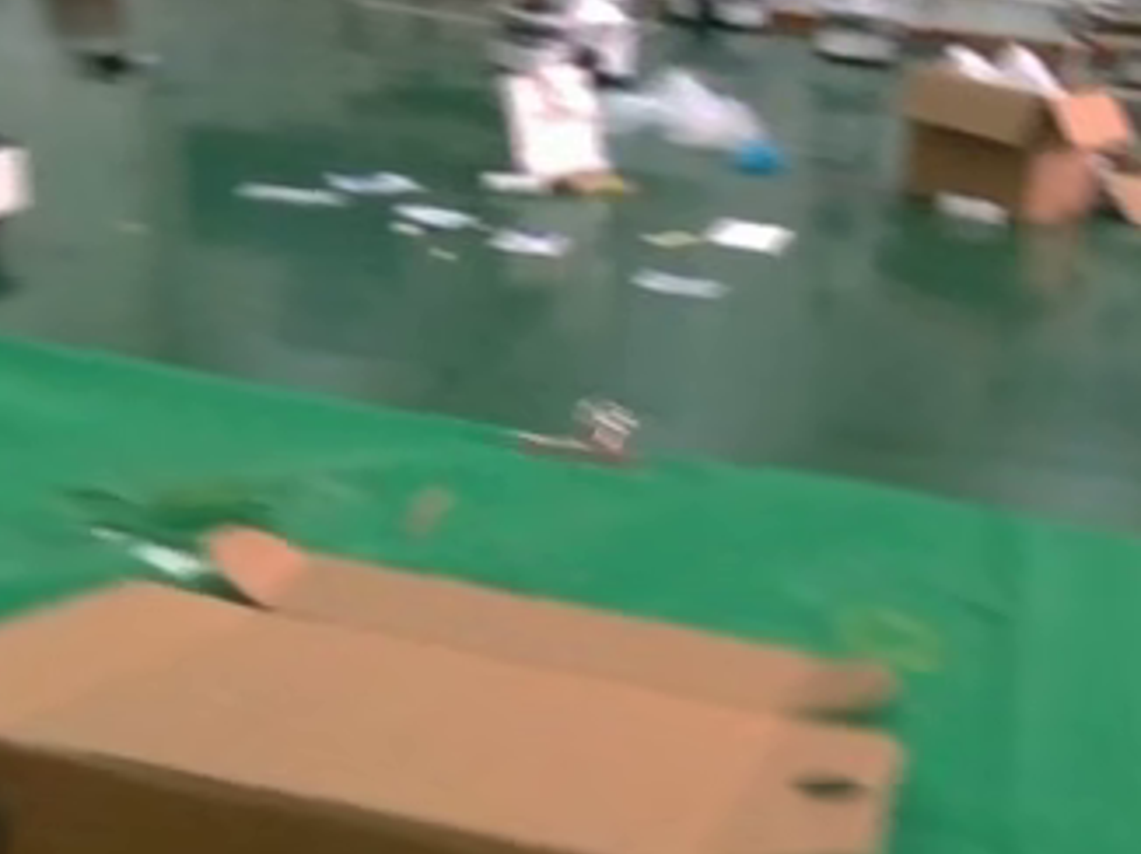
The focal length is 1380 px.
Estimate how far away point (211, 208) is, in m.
3.532
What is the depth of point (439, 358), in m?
2.823
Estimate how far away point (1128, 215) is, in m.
4.222
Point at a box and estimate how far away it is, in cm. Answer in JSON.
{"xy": [999, 145], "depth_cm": 405.1}
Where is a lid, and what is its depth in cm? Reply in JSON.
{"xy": [533, 761], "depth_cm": 45.7}
